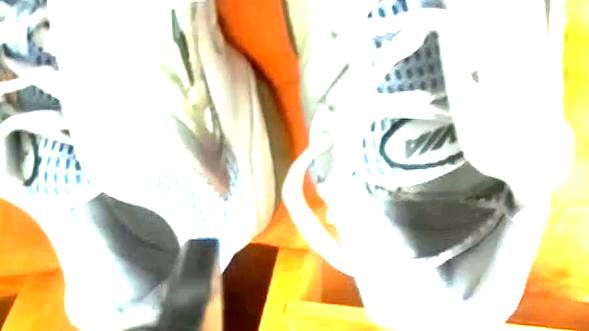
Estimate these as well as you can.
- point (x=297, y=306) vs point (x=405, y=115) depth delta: 223 mm
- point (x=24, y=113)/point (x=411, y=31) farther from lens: Point (x=24, y=113)
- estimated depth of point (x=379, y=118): 220 mm
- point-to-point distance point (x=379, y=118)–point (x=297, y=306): 237 mm
